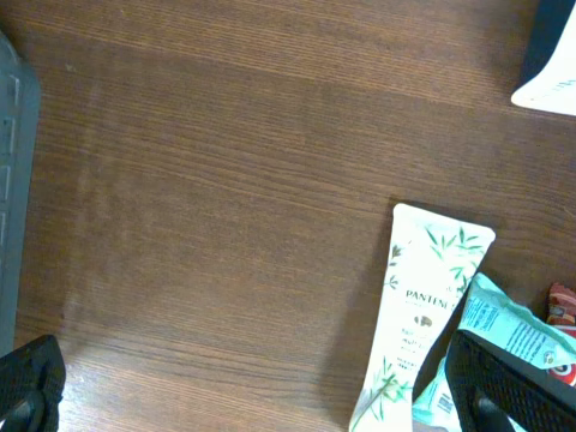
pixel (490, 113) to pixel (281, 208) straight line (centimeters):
18.6
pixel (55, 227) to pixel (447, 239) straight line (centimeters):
33.1
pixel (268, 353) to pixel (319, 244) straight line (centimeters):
10.5
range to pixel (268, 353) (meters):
0.338
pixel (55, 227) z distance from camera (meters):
0.334
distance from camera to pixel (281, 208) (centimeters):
33.2
